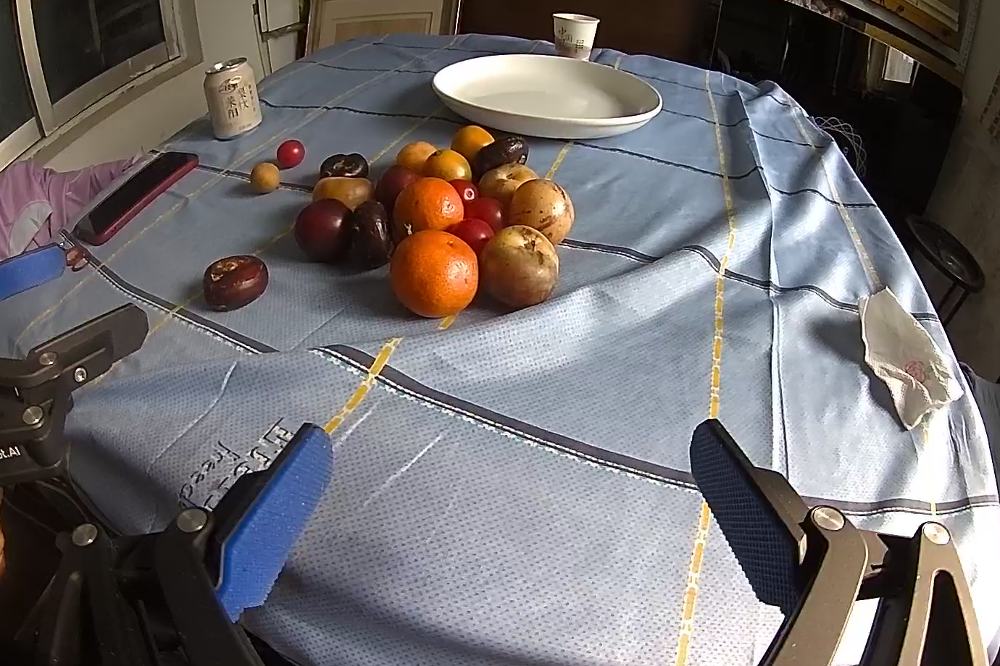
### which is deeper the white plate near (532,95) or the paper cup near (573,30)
paper cup

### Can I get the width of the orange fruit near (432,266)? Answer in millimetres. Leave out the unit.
45

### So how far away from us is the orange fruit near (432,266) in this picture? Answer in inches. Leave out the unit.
8.6

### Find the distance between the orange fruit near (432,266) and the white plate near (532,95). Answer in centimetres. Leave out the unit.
37.2

